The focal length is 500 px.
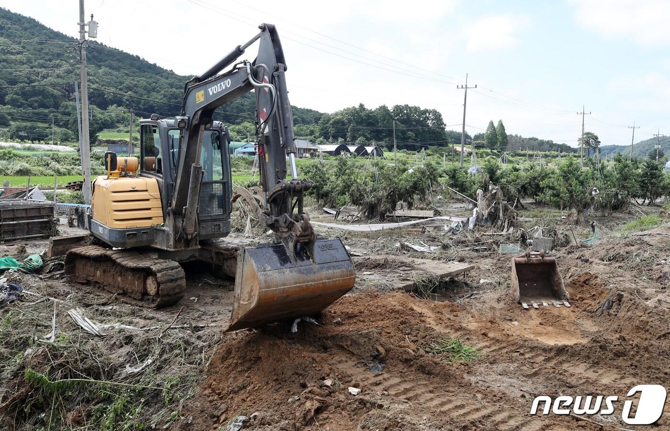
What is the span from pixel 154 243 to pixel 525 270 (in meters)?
6.00

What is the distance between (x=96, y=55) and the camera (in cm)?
6575

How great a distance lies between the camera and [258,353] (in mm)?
5102

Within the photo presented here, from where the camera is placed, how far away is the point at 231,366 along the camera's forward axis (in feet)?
16.5

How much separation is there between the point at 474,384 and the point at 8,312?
5.98 meters

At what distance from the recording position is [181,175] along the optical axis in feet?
24.6

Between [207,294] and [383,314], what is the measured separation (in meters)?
3.30

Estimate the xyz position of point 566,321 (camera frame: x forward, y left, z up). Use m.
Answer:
(6.89, -3.17, -1.45)

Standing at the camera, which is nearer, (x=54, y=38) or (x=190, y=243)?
(x=190, y=243)

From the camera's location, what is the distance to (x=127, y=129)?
177ft

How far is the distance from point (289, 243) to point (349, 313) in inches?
67.0

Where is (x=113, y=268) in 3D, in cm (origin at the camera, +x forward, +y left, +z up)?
(815, 359, -86)

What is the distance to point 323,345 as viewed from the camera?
5363 mm

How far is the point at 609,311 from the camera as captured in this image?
6887mm

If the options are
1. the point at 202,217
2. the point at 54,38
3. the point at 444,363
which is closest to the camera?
the point at 444,363

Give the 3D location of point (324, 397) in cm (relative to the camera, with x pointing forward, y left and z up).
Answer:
(438, 9, -158)

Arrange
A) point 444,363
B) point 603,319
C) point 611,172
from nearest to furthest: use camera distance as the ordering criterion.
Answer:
1. point 444,363
2. point 603,319
3. point 611,172

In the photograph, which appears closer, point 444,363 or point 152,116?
point 444,363

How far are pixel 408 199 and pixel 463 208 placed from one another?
4528 mm

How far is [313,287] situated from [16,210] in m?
11.9

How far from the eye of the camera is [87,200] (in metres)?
19.4

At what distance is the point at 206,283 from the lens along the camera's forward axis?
8.83m

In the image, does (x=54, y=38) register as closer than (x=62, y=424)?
No
